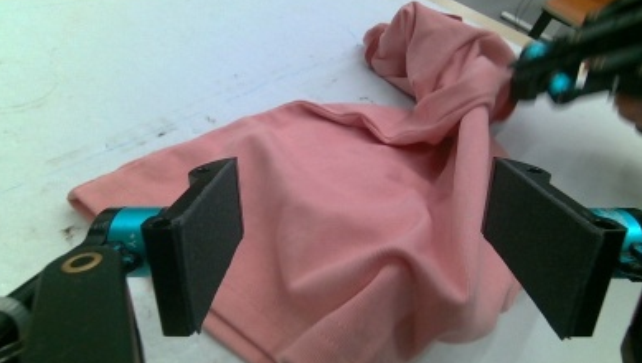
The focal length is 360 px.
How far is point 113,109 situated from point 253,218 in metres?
0.121

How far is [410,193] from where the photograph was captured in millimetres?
212

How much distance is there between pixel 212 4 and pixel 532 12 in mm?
2909

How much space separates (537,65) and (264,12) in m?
0.257

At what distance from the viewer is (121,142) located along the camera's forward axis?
0.210 meters

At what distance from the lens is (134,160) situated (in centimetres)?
19.4

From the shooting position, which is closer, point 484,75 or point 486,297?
point 486,297

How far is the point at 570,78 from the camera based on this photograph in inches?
8.54

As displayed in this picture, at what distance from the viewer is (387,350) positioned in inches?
5.82

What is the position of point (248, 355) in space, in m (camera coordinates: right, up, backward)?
(-0.029, -0.070, -0.146)

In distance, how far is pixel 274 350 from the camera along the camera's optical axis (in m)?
0.148

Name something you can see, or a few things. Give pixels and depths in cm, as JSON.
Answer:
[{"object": "pink cloth", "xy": [354, 226], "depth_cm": 17.6}]

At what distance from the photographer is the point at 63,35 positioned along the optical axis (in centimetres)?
27.0

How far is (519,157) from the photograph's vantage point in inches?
10.89

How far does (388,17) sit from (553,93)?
0.823 feet

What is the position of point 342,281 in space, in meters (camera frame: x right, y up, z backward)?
(0.009, -0.043, -0.156)

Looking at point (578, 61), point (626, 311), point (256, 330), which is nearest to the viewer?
point (256, 330)

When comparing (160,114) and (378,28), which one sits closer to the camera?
(160,114)
